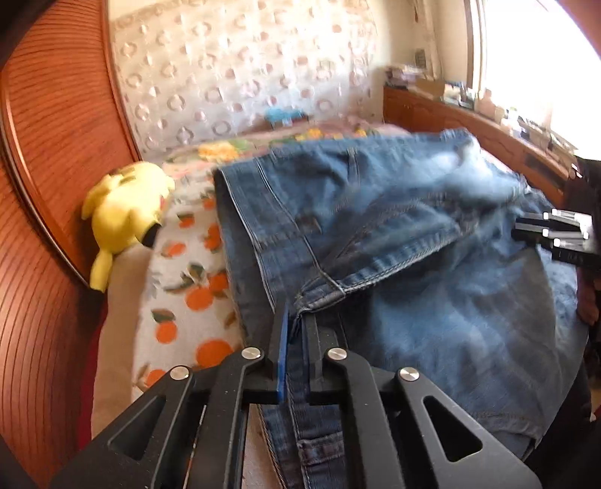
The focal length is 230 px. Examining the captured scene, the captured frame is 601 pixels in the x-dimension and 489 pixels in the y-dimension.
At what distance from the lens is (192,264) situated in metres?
0.201

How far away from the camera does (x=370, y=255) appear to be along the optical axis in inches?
5.85

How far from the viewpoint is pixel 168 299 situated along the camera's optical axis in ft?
0.570

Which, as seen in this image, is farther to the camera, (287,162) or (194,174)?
(194,174)

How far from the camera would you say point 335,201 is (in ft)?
0.708

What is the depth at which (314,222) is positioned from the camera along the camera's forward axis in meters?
0.199

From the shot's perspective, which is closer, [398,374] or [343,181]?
[398,374]

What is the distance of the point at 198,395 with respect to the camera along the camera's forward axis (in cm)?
6.2

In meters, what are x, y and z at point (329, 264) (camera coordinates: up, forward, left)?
(-0.008, 0.158, -0.024)

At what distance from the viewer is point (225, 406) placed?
0.053 metres

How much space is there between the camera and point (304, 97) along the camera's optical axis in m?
1.632

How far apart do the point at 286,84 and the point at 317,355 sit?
2.017 metres

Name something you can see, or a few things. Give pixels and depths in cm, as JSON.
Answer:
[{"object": "orange-print sheet", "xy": [180, 286], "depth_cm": 18.4}, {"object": "yellow plush toy", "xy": [123, 214], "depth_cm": 44.2}]

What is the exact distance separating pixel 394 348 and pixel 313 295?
0.196 ft

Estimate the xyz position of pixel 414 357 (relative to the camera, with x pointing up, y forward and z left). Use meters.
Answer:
(-0.062, 0.113, -0.070)

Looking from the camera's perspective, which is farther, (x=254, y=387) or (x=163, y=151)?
(x=163, y=151)

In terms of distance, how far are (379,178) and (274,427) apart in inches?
10.38

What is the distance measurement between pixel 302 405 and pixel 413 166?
1.020 ft
